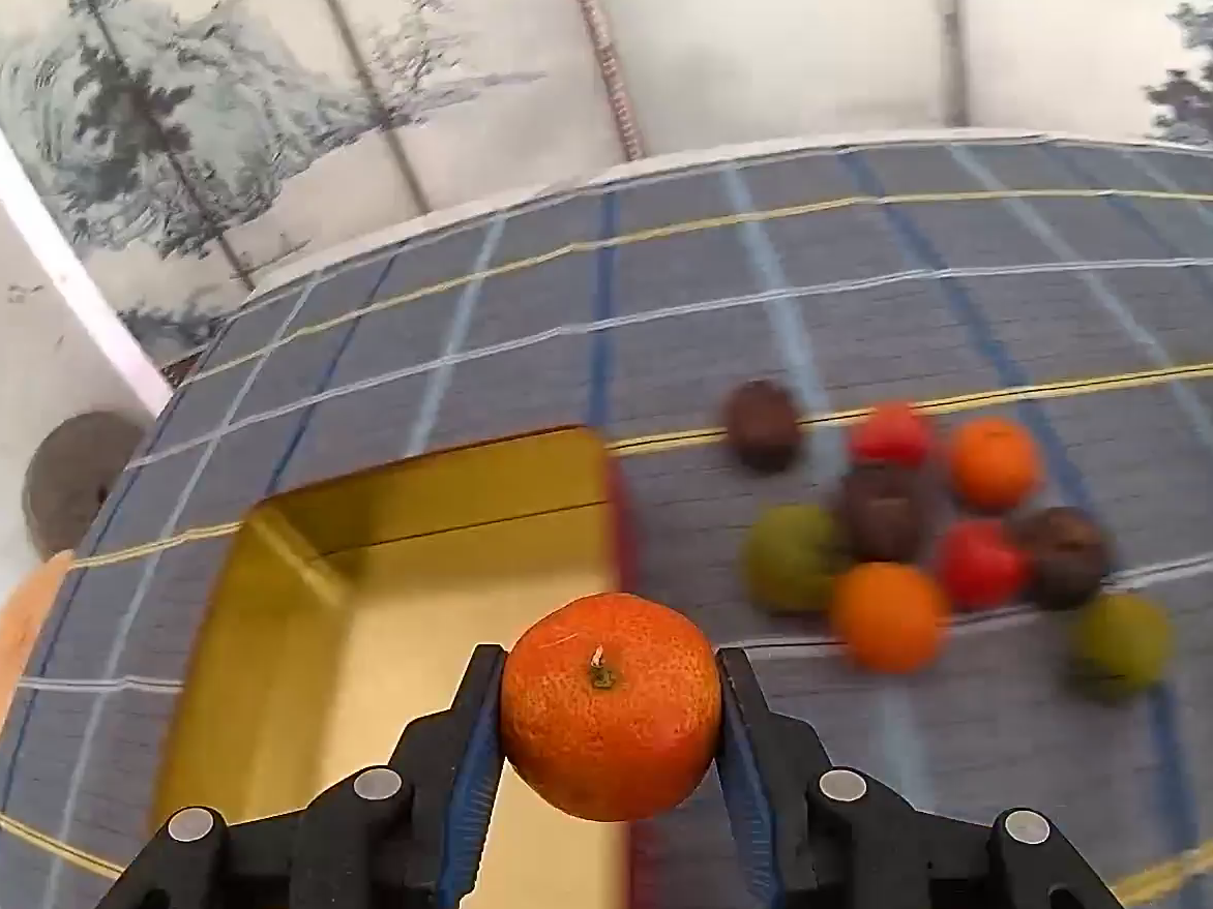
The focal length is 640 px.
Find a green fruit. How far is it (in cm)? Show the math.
Position in the image: (790, 561)
Edges: (793, 505), (793, 613)
Size in the image = 613 - 505 = 108 px
Physical size ≈ 3.6 cm
Distance from the camera = focal length × physical size / size in the image = 640 × 3.6 / 108 = 21.3 cm
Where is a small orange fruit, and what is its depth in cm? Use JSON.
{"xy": [992, 453], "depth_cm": 20.4}
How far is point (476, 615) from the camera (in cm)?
25.2
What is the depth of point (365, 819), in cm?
6.8
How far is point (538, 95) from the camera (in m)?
0.817
